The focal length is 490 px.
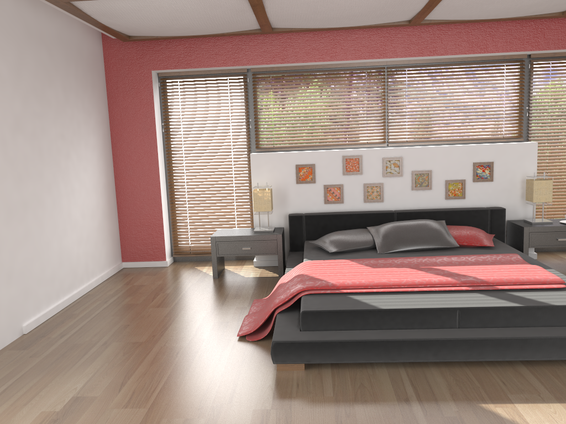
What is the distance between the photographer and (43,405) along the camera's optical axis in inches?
101

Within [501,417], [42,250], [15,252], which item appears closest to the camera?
[501,417]

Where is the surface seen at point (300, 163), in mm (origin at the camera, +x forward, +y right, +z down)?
(5069, 186, -506)

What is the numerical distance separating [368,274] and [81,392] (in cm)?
195

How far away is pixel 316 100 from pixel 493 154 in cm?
190

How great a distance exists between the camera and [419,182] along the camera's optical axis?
198 inches

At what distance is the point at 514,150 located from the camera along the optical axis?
16.2 ft

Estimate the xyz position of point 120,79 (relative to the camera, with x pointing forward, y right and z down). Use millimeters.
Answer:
(5144, -1703, -1389)

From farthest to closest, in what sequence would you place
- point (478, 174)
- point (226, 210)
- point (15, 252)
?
point (226, 210), point (478, 174), point (15, 252)

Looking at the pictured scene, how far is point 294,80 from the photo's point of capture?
5.21m

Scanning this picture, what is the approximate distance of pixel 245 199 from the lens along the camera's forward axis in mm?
5428

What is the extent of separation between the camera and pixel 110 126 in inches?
206

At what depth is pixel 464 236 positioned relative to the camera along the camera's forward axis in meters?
4.38

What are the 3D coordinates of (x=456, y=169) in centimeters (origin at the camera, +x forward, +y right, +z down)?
(499, 177, -43)

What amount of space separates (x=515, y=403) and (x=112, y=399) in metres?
2.04

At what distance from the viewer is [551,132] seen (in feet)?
16.9

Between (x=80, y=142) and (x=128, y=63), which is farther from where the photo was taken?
(x=128, y=63)

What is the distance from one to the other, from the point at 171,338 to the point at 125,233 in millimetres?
2312

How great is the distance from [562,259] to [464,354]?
294cm

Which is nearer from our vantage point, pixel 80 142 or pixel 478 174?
pixel 80 142

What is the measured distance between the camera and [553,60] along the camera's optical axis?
504 cm

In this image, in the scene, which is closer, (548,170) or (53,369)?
(53,369)

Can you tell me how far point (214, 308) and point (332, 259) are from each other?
3.47 ft
